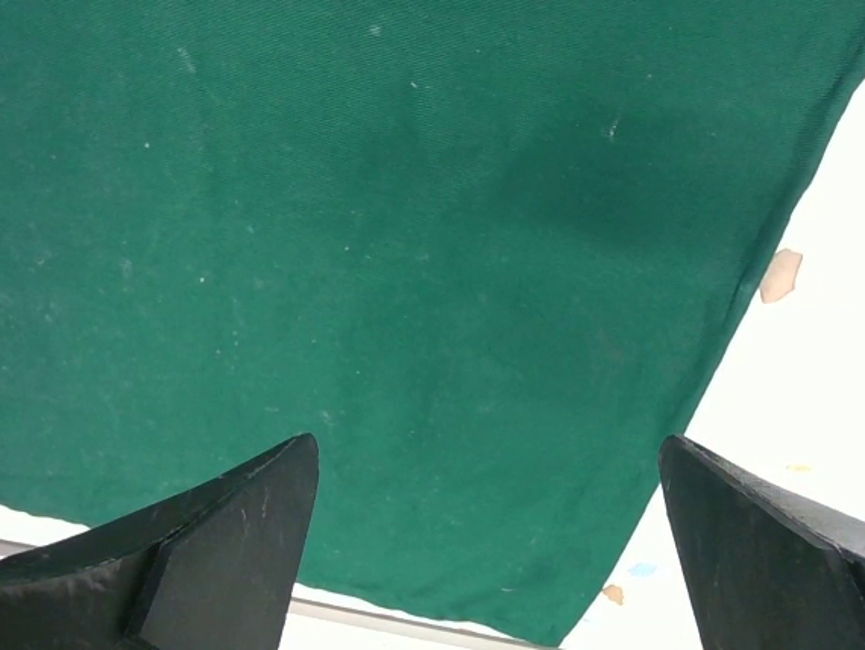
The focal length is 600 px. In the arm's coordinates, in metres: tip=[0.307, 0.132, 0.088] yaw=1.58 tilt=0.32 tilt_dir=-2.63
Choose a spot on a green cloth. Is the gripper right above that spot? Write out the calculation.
Green cloth: at (459, 242)
Going straight down, the gripper lands at: (523, 307)
Error right in the image ≈ -0.022 m
Error up in the image ≈ 0.023 m
Image right, in the arm's axes = (cos(yaw), sin(yaw)) = (cos(1.58), sin(1.58)) = (-0.009, 1.000)
Image up, in the arm's axes = (-sin(yaw), cos(yaw)) = (-1.000, -0.009)
Move = error right × image right + error up × image up = -0.022 × (-0.009, 1.000) + 0.023 × (-1.000, -0.009) = (-0.023, -0.022) m
Target = tip + move = (0.307, 0.132) + (-0.023, -0.022) = (0.284, 0.110) m
Distance to move = √((-0.023)² + (-0.022)²) = 0.032 m
Lined up (within 0.02 m)? 0.032 ≥ 0.02, so no
